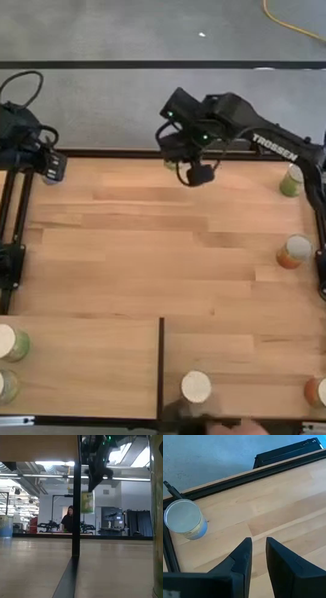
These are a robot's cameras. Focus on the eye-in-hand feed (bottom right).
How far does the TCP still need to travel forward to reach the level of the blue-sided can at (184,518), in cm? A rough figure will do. 17
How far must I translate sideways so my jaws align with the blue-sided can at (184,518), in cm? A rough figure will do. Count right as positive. -12
